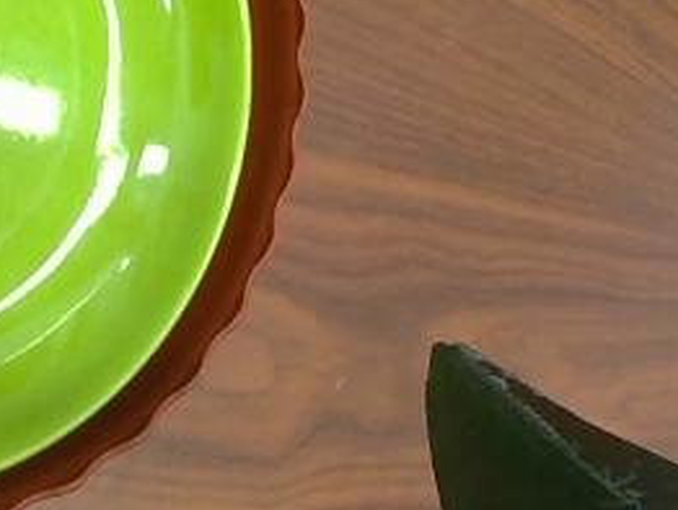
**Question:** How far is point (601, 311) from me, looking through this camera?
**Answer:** Roughly 41.1 cm.

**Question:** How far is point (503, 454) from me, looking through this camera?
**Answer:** Roughly 11.7 cm.

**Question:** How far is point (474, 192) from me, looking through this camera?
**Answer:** Roughly 33.2 cm.

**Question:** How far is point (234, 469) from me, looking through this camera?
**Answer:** Roughly 26.3 cm.

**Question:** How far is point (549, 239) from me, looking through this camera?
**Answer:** Roughly 37.3 cm.

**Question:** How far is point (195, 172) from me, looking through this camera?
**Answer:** Roughly 21.6 cm.

